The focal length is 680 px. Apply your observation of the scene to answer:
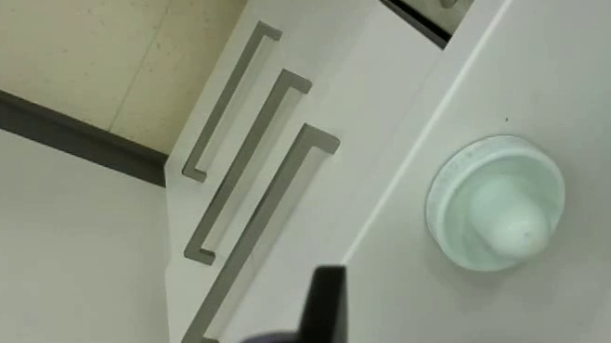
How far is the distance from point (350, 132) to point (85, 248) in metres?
0.59

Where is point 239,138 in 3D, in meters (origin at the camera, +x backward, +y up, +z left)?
(-0.907, 0.042, 0.083)

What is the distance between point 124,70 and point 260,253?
0.85 m

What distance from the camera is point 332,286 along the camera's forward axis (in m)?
0.14

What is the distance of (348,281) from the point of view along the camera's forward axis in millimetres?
489

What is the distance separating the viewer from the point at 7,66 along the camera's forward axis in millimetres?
1324

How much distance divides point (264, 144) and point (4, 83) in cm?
78.8

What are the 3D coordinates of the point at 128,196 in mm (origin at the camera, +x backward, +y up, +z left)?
(-1260, -46, 308)

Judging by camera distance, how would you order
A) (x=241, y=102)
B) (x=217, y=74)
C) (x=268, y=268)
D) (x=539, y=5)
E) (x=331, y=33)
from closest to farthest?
(x=539, y=5)
(x=268, y=268)
(x=331, y=33)
(x=241, y=102)
(x=217, y=74)

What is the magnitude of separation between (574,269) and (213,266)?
0.41 m

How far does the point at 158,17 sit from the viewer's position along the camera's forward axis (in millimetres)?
1326

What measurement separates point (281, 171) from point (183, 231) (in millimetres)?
498

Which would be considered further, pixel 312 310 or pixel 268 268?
pixel 268 268

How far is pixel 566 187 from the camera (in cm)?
49.6

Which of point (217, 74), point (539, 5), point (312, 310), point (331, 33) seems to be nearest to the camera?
point (312, 310)

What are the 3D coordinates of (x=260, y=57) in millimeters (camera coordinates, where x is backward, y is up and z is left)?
(-932, 151, 57)

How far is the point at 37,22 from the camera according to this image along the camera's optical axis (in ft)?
4.26

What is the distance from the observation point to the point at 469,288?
518mm

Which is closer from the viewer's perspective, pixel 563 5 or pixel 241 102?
pixel 563 5

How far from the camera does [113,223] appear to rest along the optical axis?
3.723 feet

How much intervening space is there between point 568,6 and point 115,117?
1100 mm

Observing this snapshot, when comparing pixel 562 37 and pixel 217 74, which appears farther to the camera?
pixel 217 74

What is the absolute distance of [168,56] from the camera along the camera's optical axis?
1.36 metres
